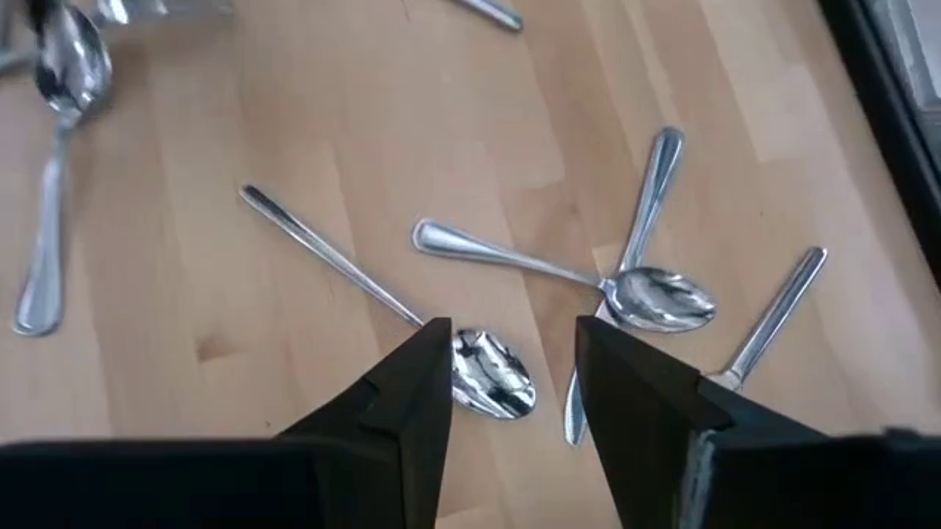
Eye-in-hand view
Query: If this photo were mirrored horizontally, would the spoon seen at (491, 382) appear to the left or right of the slim shiny utensil seen at (802, 272)?
Result: right
Query: Would a coin placed midway between the spoon seen at (491, 382) and the slim shiny utensil seen at (802, 272) be on the left of the slim shiny utensil seen at (802, 272) in the photo?
Result: yes
